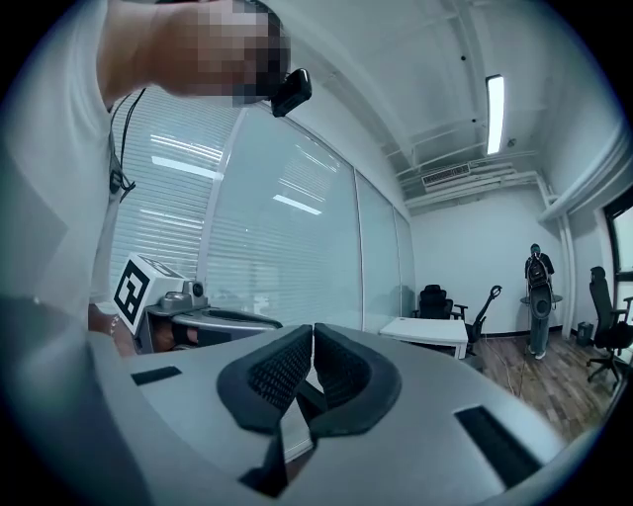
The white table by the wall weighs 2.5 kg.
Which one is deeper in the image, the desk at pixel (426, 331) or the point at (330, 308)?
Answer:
Of the pair the point at (330, 308) and the desk at pixel (426, 331), the one farther out is the desk at pixel (426, 331).
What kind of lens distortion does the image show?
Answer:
Fisheye distortion
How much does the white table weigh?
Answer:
2.5 kg
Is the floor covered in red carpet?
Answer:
No
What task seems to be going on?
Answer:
Someone using a hand-held gripper, perhaps recording demonstrations
